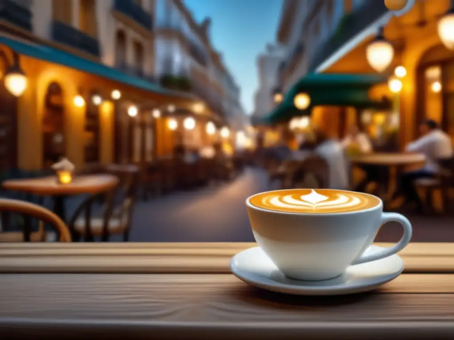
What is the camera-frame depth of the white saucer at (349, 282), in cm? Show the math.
Edges: (229, 263), (402, 272)
True span parallel to the image plane: about 14.7 cm
Span in pixels = sqrt((402 - 229)^2 + (272 - 263)^2) = 173 px
Focal length: about 490 px
Depth = focal length * true span / span in pixels = 490 * 14.7 / 173 = 41.6 cm
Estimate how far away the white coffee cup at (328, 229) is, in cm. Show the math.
Edges: (253, 234), (412, 234)
True span parallel to the image plane: about 12.6 cm
Span in pixels = 412 - 253 = 159 px
Depth = focal length * true span / span in pixels = 490 * 12.6 / 159 = 38.8 cm
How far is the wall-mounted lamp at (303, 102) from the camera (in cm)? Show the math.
Edges: (302, 92), (302, 110)
True span parallel to the image plane: about 16.3 cm
Span in pixels = 110 - 92 = 18 px
Depth = focal length * true span / span in pixels = 490 * 16.3 / 18 = 443.7 cm
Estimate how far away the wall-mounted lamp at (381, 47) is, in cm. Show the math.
Edges: (382, 27), (379, 72)
True span parallel to the image plane: about 31.0 cm
Span in pixels = sqrt((382 - 379)^2 + (72 - 27)^2) = 45 px
Depth = focal length * true span / span in pixels = 490 * 31.0 / 45 = 337.6 cm
